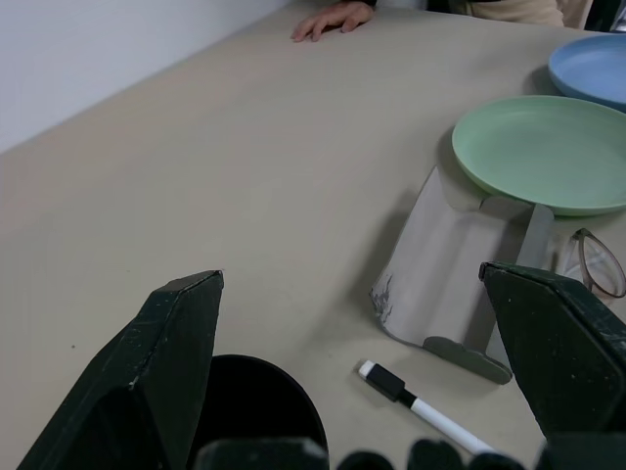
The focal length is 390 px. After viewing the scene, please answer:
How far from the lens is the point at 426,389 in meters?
0.24

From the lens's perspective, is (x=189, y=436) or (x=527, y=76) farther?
(x=527, y=76)

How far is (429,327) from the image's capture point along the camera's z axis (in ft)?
0.86

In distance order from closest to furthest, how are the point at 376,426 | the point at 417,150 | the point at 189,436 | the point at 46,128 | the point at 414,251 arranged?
the point at 189,436, the point at 376,426, the point at 414,251, the point at 417,150, the point at 46,128

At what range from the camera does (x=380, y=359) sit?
0.25 metres

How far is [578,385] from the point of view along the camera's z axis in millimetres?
67

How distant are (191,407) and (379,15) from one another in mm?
805

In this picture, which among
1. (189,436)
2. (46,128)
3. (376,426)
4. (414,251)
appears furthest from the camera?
(46,128)

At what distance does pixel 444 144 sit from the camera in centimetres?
41.9

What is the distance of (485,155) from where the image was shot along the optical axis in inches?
14.97

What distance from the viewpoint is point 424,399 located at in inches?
9.28

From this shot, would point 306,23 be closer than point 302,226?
No

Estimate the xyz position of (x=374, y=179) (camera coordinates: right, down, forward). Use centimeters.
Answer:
(6.0, -5.7, 38.3)

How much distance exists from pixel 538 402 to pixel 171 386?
72 millimetres

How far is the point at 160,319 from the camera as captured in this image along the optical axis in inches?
2.76

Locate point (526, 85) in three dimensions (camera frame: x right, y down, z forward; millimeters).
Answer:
(273, -195, 489)

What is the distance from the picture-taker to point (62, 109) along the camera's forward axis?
0.55 metres

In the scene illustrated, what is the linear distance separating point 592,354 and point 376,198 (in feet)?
1.00

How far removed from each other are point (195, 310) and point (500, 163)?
36.7cm

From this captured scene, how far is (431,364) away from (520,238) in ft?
0.42

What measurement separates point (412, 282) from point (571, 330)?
22.0 centimetres

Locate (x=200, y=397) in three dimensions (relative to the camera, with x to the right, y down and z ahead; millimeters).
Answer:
(-24, 33, 80)

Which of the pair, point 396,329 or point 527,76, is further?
point 527,76
